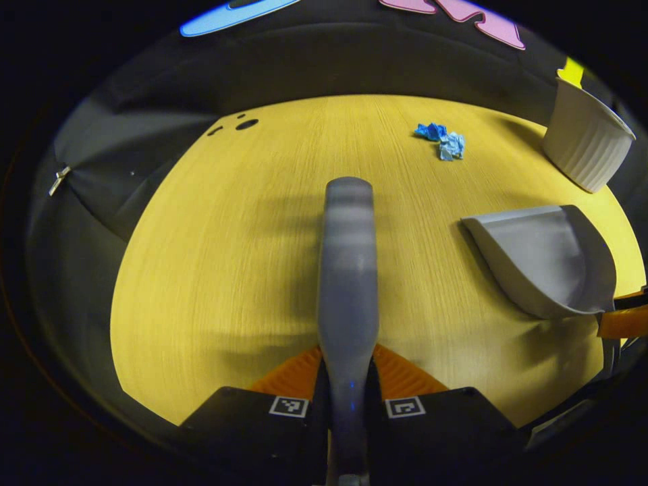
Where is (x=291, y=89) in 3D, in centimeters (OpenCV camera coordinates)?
(-9.3, -41.7, 39.1)

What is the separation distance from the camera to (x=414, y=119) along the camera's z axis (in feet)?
1.049

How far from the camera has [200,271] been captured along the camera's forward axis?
0.201 m

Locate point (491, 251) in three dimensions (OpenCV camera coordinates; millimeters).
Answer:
(141, 8, 143)

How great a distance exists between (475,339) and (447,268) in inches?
3.00

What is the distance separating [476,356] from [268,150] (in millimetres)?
389

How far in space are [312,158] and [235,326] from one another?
24.6 centimetres

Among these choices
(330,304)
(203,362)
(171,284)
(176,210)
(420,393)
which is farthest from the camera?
(176,210)

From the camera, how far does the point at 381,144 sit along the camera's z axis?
0.908 feet

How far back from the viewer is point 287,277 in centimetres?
18.5

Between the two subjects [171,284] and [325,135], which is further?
[325,135]

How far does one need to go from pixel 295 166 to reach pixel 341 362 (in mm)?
257

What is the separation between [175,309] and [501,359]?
12.38 inches

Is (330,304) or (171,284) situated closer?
(330,304)

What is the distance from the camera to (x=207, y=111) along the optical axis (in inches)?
16.36

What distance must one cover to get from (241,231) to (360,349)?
0.178 metres

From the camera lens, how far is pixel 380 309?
6.18 inches

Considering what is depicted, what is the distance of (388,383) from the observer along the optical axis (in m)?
0.080

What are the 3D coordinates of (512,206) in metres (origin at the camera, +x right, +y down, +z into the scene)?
(0.231, -0.054, 0.188)

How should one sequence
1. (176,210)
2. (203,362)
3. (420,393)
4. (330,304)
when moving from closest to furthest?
(420,393) < (330,304) < (203,362) < (176,210)

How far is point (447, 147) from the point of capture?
0.777 ft

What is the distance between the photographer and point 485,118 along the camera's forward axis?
0.325 meters

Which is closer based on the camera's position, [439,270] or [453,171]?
[439,270]
